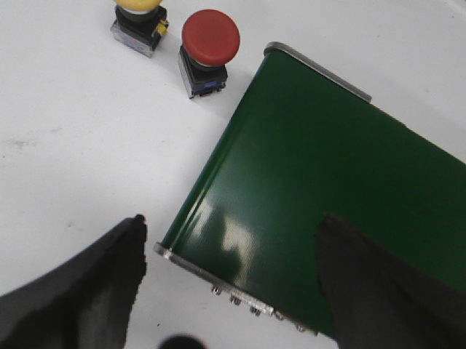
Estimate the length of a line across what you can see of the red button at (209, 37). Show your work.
Actual size ≈ 3.7 cm
Opposite edges: (182, 37), (239, 37)
Size in the image = 239 − 182 = 57 px
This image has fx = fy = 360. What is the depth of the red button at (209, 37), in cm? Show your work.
Distance = focal length × actual size ÷ size in the image = 360 × 3.7 ÷ 57 = 23.4 cm
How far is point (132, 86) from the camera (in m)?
0.295
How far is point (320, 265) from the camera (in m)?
0.121
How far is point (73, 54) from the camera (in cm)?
29.0
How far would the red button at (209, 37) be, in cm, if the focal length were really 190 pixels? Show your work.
Distance = focal length × actual size ÷ size in the image = 190 × 3.7 ÷ 57 = 12.3 cm
